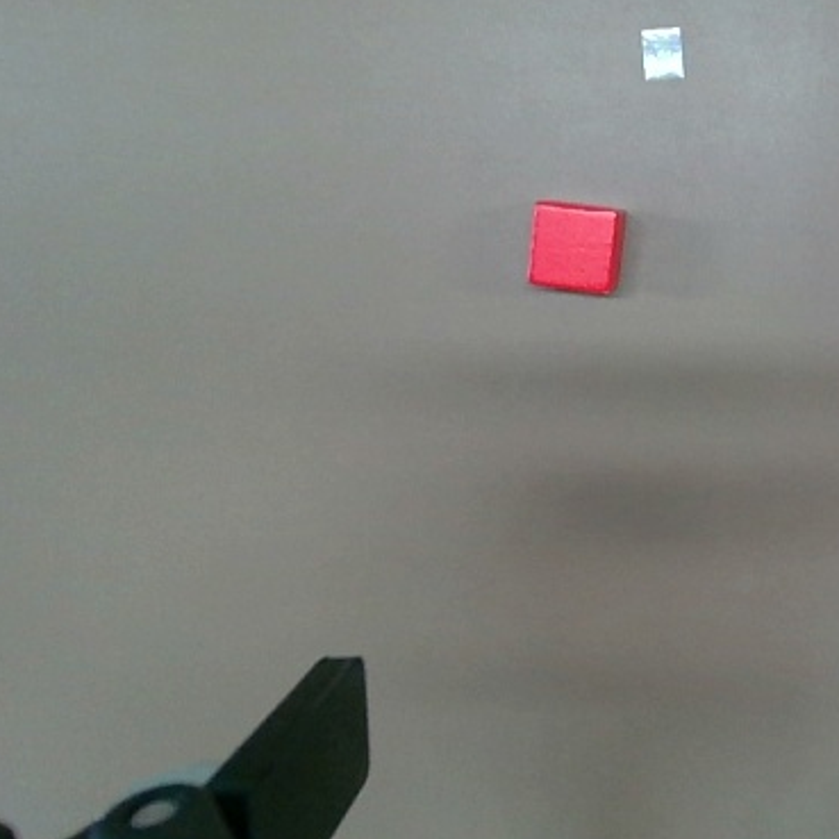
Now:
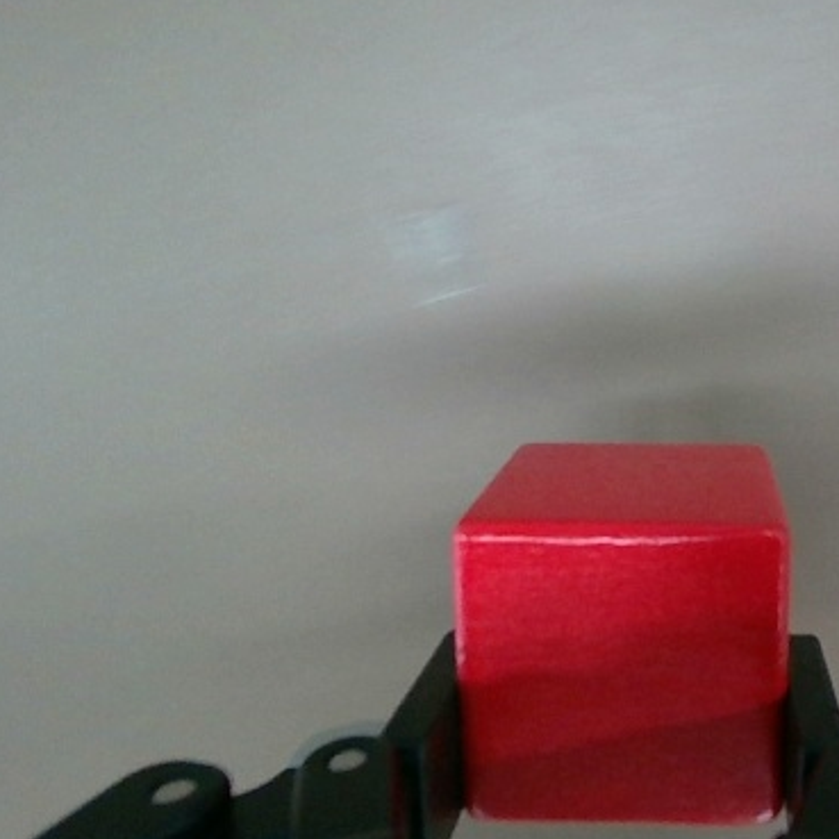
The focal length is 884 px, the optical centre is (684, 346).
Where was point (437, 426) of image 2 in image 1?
[636, 148]
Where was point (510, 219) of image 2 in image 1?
[704, 42]
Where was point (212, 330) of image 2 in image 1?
[529, 66]
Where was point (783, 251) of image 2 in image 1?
out of view
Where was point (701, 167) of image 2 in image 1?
[813, 37]
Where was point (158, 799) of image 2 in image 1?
on the gripper
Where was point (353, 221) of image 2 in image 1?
[620, 24]
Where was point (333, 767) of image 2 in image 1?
on the gripper
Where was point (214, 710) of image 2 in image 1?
[472, 282]
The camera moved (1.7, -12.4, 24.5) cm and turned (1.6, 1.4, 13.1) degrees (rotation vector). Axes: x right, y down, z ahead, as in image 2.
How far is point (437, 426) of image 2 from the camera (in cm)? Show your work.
Match in image 1: (636, 148)
Lens distortion: small
Without the rotation = (636, 148) rotated by (-1.6, -1.4, -13.1) degrees = (574, 192)
Shift in y = 192 - 426 = -234 px
Pixels from centre = 192 - 346 = -154 px
Depth = (focal length · move down - pixels from centre · move ahead) / shift = (884 · (-12.4) - (-154) · 24.5) / (-234) = (-10961.6 - (-3773)) / (-234) = -7188.6 / (-234) = 30.7 cm
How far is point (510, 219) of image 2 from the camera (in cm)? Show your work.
Match in image 1: (704, 42)
Lens distortion: small
Without the rotation = (704, 42) rotated by (-1.6, -1.4, -13.1) degrees = (616, 75)
Shift in y = 75 - 219 = -144 px
Pixels from centre = 75 - 346 = -271 px
Depth = (focal length · move down - pixels from centre · move ahead) / shift = (884 · (-12.4) - (-271) · 24.5) / (-144) = (-10961.6 - (-6639.5)) / (-144) = -4322.1 / (-144) = 30.0 cm
